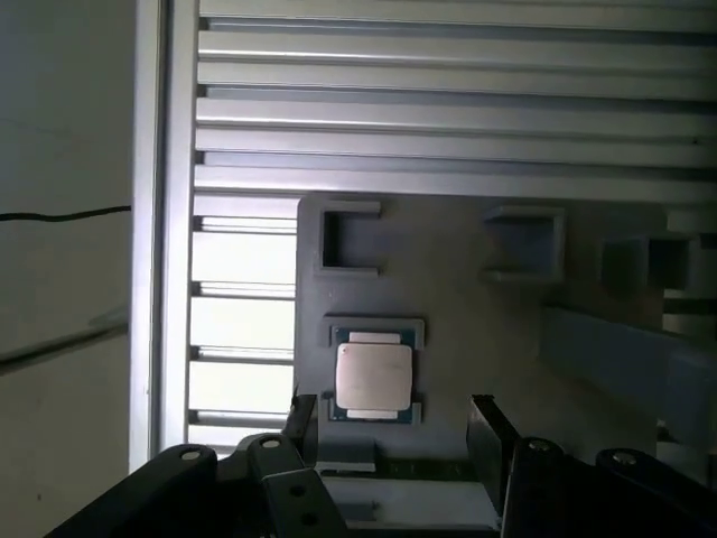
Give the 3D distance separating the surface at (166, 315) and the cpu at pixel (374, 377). About 13.3 centimeters.
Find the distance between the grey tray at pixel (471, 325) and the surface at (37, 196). It's about 125.0 centimeters.
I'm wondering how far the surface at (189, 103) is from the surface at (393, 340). Just about 18.5 centimeters.
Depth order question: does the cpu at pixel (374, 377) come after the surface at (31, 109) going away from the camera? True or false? False.
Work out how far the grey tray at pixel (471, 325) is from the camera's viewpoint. Maybe 26.1 centimeters.
